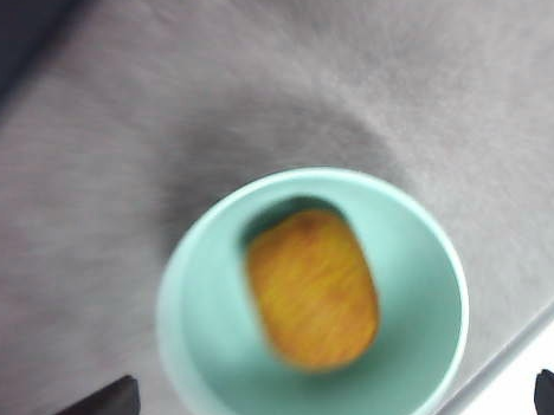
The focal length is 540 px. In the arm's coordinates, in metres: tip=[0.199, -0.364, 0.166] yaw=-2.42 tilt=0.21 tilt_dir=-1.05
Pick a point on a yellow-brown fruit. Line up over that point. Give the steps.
Yellow-brown fruit: at (311, 289)
Spot straight below the gripper: (331, 291)
Offset right in the image ≈ -0.008 m
Offset up in the image ≈ 0.002 m
Image right, in the arm's axes = (cos(yaw), sin(yaw)) = (cos(-2.42), sin(-2.42)) = (-0.751, -0.661)
Image up, in the arm's axes = (-sin(yaw), cos(yaw)) = (0.661, -0.751)
Move = offset right × image right + offset up × image up = -0.008 × (-0.751, -0.661) + 0.002 × (0.661, -0.751) = (0.007, 0.004) m
Target = tip + move = (0.199, -0.364) + (0.007, 0.004) = (0.206, -0.360) m
Distance to move = √(0.007² + 0.004²) = 0.008 m
Lined up to begin with (within 0.02 m)? 0.008 < 0.02, so yes
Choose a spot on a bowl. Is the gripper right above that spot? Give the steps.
Bowl: at (426, 363)
Spot straight below the gripper: (331, 291)
Offset right in the image ≈ 0.042 m
Offset up in the image ≈ -0.033 m
Image right, in the arm's axes = (cos(yaw), sin(yaw)) = (cos(-2.42), sin(-2.42)) = (-0.751, -0.661)
Image up, in the arm's axes = (-sin(yaw), cos(yaw)) = (0.661, -0.751)
Move = offset right × image right + offset up × image up = 0.042 × (-0.751, -0.661) + (-0.033) × (0.661, -0.751) = (-0.053, -0.003) m
Target = tip + move = (0.199, -0.364) + (-0.053, -0.003) = (0.146, -0.367) m
Distance to move = √((-0.053)² + (-0.003)²) = 0.053 m
Lined up (within 0.02 m)? 0.053 ≥ 0.02, so no
